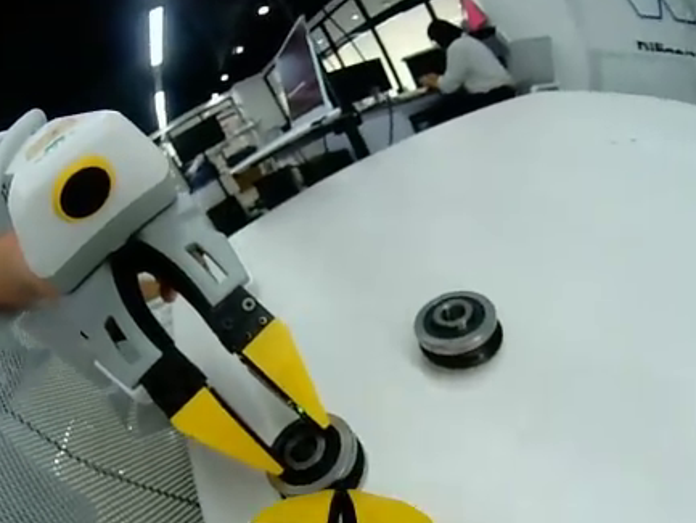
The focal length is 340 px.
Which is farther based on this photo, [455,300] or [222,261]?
[455,300]

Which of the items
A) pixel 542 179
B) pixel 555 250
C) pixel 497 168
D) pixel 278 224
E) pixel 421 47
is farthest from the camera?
pixel 421 47

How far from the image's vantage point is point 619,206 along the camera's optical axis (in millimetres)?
215

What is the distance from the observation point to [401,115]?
2.06 meters

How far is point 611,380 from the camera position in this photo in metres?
0.11

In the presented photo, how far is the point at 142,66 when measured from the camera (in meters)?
2.83

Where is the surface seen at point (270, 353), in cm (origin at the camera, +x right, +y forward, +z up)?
(-3.1, 12.9, -3.6)

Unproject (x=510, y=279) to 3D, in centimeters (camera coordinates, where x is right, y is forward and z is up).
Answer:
(10.1, 19.6, -0.8)

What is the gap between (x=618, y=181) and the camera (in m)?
0.25

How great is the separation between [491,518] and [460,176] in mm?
370

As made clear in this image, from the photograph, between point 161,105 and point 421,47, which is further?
point 161,105

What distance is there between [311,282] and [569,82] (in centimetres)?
226.2

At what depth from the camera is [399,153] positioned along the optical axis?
619 millimetres

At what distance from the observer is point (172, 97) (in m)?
3.98

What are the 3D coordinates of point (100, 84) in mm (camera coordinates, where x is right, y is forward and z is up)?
(-2545, 2552, 2045)

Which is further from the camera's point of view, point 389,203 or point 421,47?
point 421,47

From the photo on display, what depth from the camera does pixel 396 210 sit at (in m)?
0.36

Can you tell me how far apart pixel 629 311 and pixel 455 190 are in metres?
0.24

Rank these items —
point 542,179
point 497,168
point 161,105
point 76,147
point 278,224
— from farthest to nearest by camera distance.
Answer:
point 161,105 > point 278,224 > point 497,168 > point 542,179 > point 76,147

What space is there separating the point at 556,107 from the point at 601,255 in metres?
0.66

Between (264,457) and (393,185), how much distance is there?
1.274 feet

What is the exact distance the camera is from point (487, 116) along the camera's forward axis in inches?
27.27

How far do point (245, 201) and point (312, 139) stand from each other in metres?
3.26
